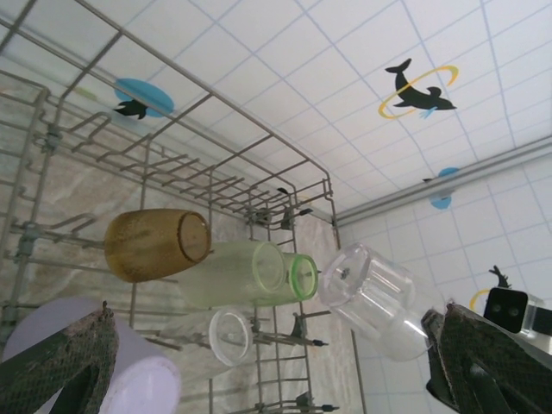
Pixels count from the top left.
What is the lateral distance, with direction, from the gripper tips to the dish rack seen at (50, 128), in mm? 237 mm to the left
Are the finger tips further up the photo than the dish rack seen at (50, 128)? no
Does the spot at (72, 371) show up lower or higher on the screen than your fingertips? lower
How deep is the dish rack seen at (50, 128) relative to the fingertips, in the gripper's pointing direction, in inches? about 10.9 in
